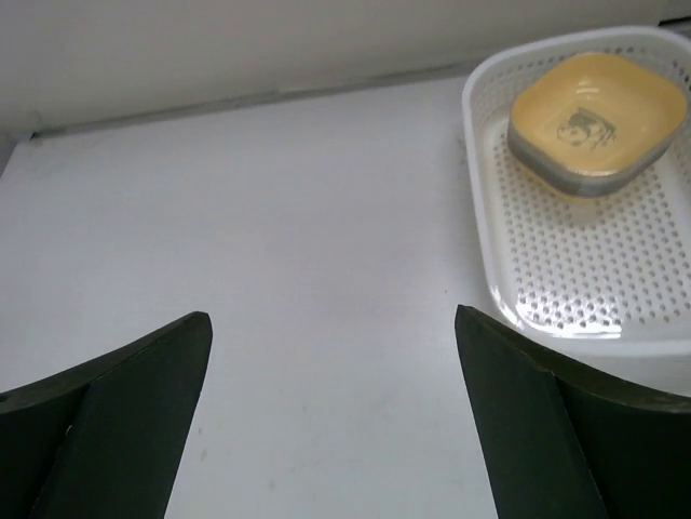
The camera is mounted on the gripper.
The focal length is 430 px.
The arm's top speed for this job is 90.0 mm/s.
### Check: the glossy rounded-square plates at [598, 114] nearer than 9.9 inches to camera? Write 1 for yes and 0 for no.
0

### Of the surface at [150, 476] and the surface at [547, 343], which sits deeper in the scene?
the surface at [547, 343]

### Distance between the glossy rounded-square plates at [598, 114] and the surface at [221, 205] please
19.1 inches

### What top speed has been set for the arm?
The arm's top speed is set to 90.0 mm/s.

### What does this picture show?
Two dark gripper fingers reach over a mostly empty white surface, with a white basket on the right holding a glossy yellow dish.

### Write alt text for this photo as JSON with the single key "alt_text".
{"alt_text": "A yellow and grey dish in a white perforated basket on a white surface, with two dark gripper fingers in front"}

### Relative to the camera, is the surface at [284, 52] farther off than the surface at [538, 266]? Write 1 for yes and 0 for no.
1

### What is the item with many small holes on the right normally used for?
Holding or draining things

